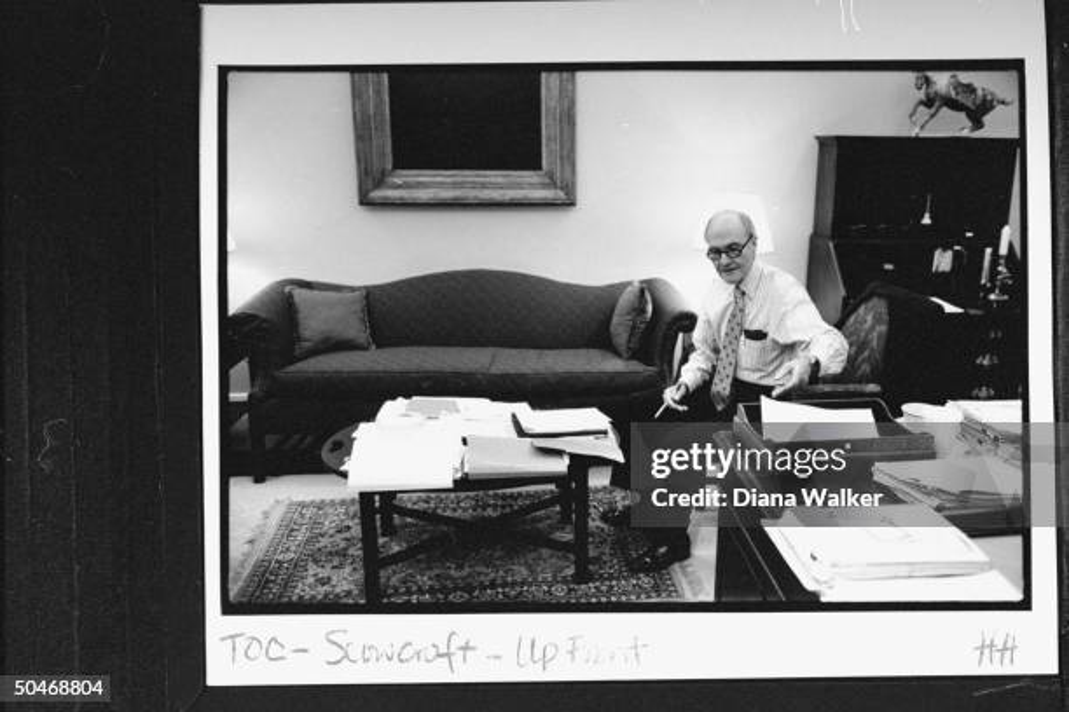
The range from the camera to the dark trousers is 260 cm.
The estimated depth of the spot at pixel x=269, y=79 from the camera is 239 cm.
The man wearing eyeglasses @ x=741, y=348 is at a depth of 269 cm.
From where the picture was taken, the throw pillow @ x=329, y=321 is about 279 cm away.
